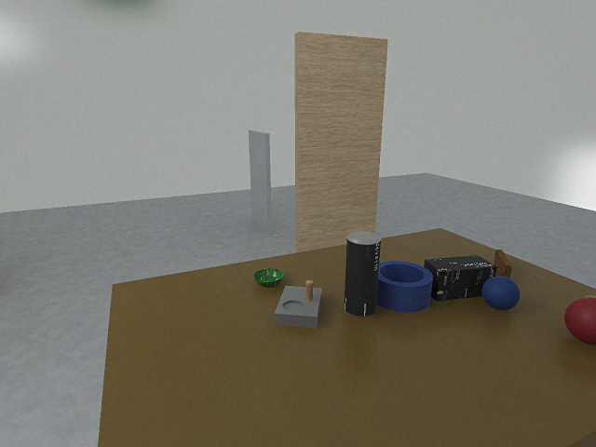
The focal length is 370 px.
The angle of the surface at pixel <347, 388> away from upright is 90°.
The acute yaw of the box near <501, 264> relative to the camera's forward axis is 16°.
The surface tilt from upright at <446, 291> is 0°.
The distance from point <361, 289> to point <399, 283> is 0.074 meters.
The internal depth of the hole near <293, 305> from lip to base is 0.005 meters.
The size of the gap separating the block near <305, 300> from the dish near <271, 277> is 0.030 meters.
